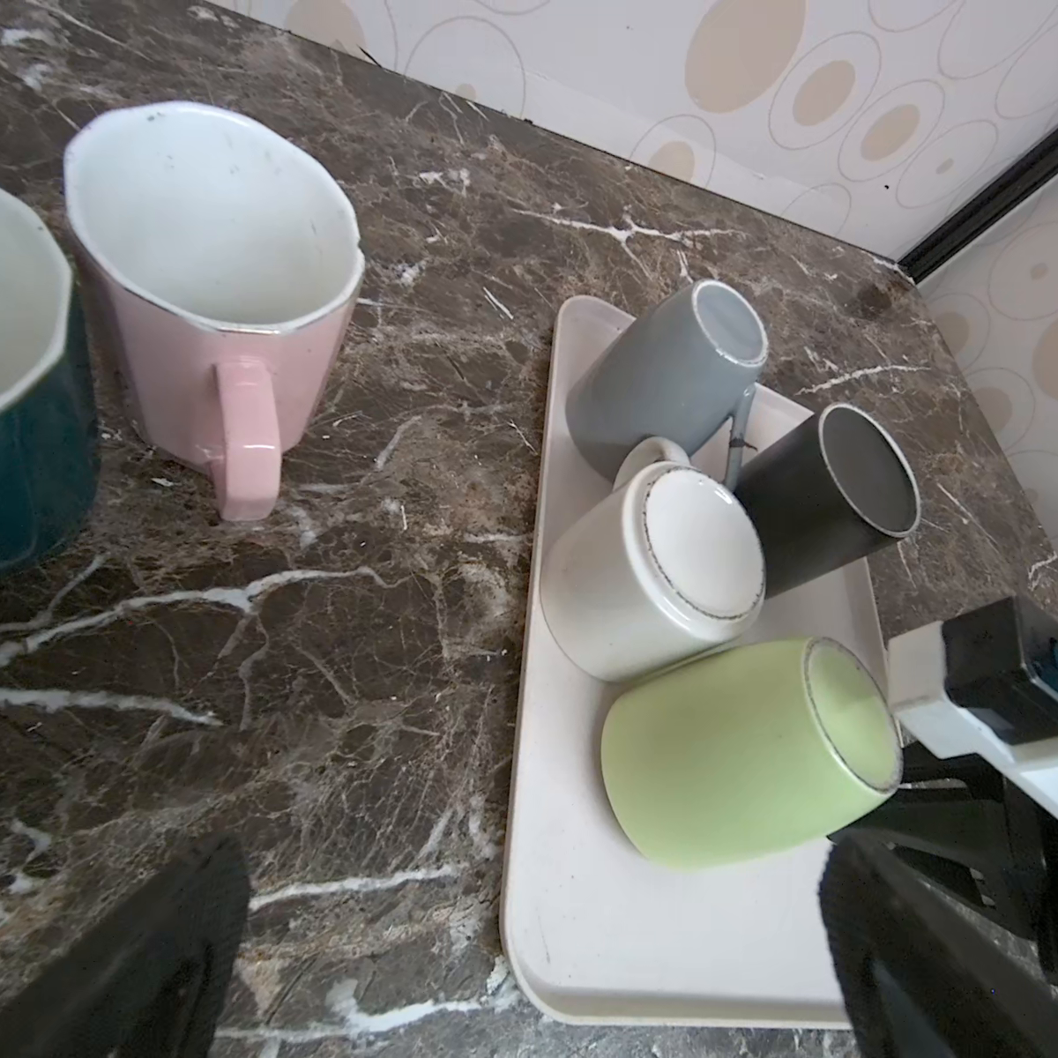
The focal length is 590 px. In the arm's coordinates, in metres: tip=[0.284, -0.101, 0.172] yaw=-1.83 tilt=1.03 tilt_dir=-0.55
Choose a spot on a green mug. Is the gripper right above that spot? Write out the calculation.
Green mug: pixel (738, 750)
Going straight down, the gripper lands at: (335, 876)
Error right in the picture ≈ 0.132 m
Error up in the picture ≈ 0.040 m
Picture right, in the arm's axes = (cos(yaw), sin(yaw)) = (cos(-1.83), sin(-1.83)) = (-0.256, -0.967)
Picture up, in the arm's axes = (-sin(yaw), cos(yaw)) = (0.967, -0.256)
Move = error right · picture right + error up · picture up = 0.132 · (-0.256, -0.967) + 0.040 · (0.967, -0.256) = (0.005, -0.138) m
Target = tip + move = (0.284, -0.101) + (0.005, -0.138) = (0.289, -0.239) m
Length of the move = √(0.005² + (-0.138)²) = 0.138 m
Lined up (within 0.02 m)? 0.138 ≥ 0.02, so no
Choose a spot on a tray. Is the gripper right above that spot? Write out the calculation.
Tray: pixel (610, 924)
Going straight down, the gripper lands at: (335, 876)
Error right in the picture ≈ 0.122 m
Error up in the picture ≈ -0.017 m
Picture right, in the arm's axes = (cos(yaw), sin(yaw)) = (cos(-1.83), sin(-1.83)) = (-0.256, -0.967)
Picture up, in the arm's axes = (-sin(yaw), cos(yaw)) = (0.967, -0.256)
Move = error right · picture right + error up · picture up = 0.122 · (-0.256, -0.967) + (-0.017) · (0.967, -0.256) = (-0.048, -0.114) m
Target = tip + move = (0.284, -0.101) + (-0.048, -0.114) = (0.236, -0.215) m
Length of the move = √((-0.048)² + (-0.114)²) = 0.124 m
Lined up (within 0.02 m)? 0.124 ≥ 0.02, so no
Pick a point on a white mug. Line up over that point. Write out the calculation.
White mug: pixel (648, 578)
Going straight down, the gripper lands at: (335, 876)
Error right in the picture ≈ 0.095 m
Error up in the picture ≈ 0.101 m
Picture right, in the arm's axes = (cos(yaw), sin(yaw)) = (cos(-1.83), sin(-1.83)) = (-0.256, -0.967)
Picture up, in the arm's axes = (-sin(yaw), cos(yaw)) = (0.967, -0.256)
Move = error right · picture right + error up · picture up = 0.095 · (-0.256, -0.967) + 0.101 · (0.967, -0.256) = (0.073, -0.118) m
Target = tip + move = (0.284, -0.101) + (0.073, -0.118) = (0.357, -0.219) m
Length of the move = √(0.073² + (-0.118)²) = 0.139 m
Lined up before the move (within 0.02 m)? 0.139 ≥ 0.02, so no
